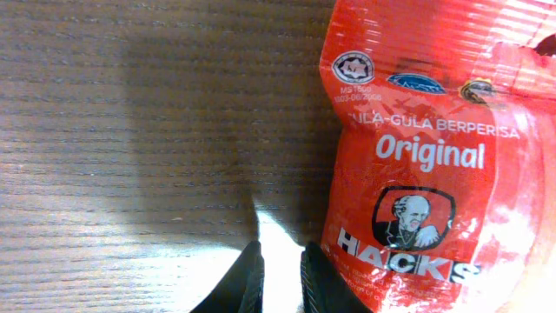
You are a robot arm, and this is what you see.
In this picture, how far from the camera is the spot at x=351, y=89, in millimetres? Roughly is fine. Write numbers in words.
seventy-eight millimetres
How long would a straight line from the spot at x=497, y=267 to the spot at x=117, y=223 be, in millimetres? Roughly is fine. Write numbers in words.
one hundred thirteen millimetres
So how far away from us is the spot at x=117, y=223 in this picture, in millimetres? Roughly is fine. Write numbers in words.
ninety millimetres
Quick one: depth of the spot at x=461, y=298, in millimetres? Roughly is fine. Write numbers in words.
seventy-six millimetres
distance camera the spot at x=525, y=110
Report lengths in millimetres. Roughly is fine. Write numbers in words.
seventy-nine millimetres
